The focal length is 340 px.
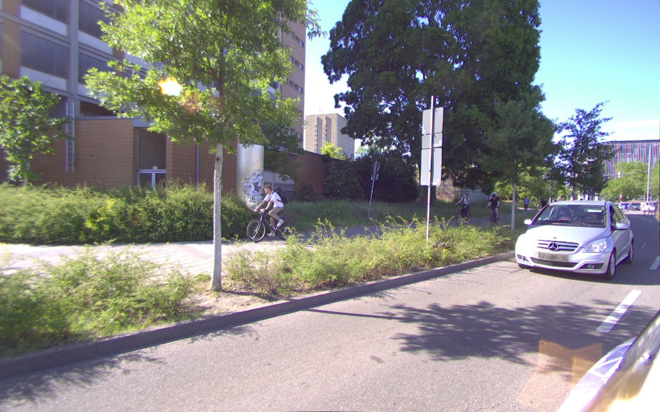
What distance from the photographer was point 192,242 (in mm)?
9429

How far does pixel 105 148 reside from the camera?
1823 cm

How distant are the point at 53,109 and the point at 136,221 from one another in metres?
6.31

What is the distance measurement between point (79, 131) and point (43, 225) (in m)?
12.4

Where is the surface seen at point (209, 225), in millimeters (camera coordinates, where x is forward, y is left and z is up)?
(10248, 3498, -660)

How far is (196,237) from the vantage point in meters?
9.79

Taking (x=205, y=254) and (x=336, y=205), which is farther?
(x=336, y=205)

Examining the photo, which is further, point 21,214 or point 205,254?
point 21,214

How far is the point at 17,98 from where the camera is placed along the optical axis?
11.6 metres

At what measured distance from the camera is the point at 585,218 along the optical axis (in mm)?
7609

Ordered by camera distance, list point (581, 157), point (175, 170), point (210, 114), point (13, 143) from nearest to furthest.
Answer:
point (210, 114) → point (13, 143) → point (175, 170) → point (581, 157)

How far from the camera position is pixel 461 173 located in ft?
120

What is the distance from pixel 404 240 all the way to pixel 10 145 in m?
12.8

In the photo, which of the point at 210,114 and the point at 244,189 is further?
the point at 244,189

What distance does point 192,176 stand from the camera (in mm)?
18150

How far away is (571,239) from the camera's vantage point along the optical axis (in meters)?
7.08

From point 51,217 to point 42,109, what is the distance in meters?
5.69

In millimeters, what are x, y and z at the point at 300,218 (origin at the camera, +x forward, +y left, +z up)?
(15473, 1124, -724)

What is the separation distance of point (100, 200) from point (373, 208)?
1276 centimetres

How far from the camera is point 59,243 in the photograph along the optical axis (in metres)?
8.77

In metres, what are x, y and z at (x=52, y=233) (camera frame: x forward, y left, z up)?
(8.81, 7.06, -0.79)

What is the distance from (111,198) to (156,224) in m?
1.64

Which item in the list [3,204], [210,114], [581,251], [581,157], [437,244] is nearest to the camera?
[210,114]
